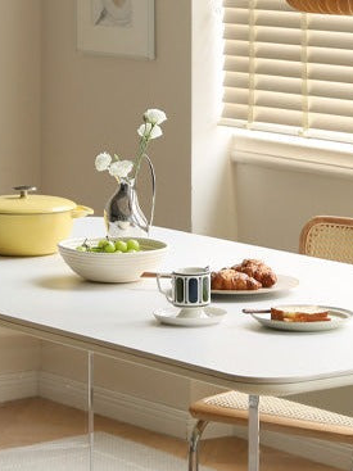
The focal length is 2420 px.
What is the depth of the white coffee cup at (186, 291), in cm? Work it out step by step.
Edge pixels: (156, 285), (211, 285)
True size ≈ 9.8 cm
Apparent size = 211 − 156 = 55 px
Depth = focal length × true size / apparent size = 2420 × 9.8 / 55 = 431.2 cm
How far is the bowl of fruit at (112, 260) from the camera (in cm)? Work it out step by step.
Edge pixels: (59, 254), (166, 253)
True size ≈ 21.5 cm
Apparent size = √((166 − 59)² + (254 − 253)²) = 107 px
Depth = focal length × true size / apparent size = 2420 × 21.5 / 107 = 486.3 cm
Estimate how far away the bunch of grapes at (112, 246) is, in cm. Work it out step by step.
Edge pixels: (78, 246), (139, 246)
True size ≈ 12.5 cm
Apparent size = 139 − 78 = 61 px
Depth = focal length × true size / apparent size = 2420 × 12.5 / 61 = 495.9 cm
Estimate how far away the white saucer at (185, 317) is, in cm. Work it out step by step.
Edge pixels: (154, 316), (226, 313)
True size ≈ 12.9 cm
Apparent size = √((226 − 154)² + (316 − 313)²) = 72 px
Depth = focal length × true size / apparent size = 2420 × 12.9 / 72 = 433.6 cm
